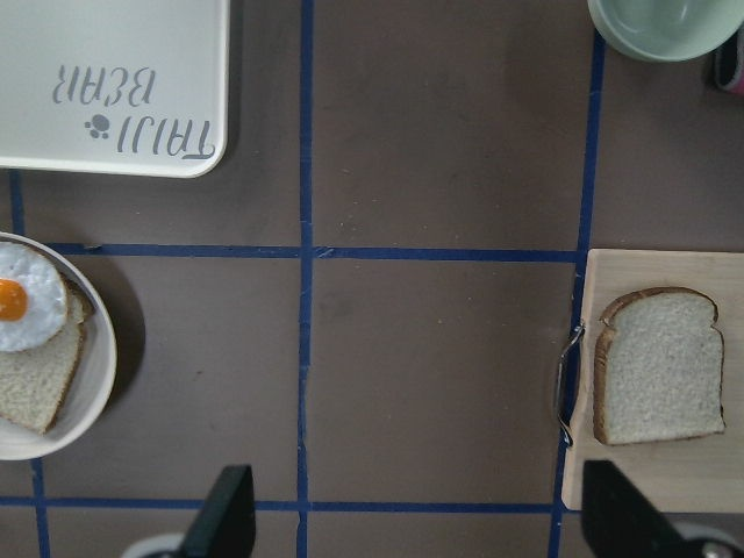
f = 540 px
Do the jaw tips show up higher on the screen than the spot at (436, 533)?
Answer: yes
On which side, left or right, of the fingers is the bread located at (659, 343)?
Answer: right
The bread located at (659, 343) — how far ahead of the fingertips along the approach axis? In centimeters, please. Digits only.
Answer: 28.8
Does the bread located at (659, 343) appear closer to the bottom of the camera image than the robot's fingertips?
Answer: no
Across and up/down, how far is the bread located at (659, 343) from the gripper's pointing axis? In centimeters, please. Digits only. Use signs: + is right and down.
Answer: [22.4, 2.8]
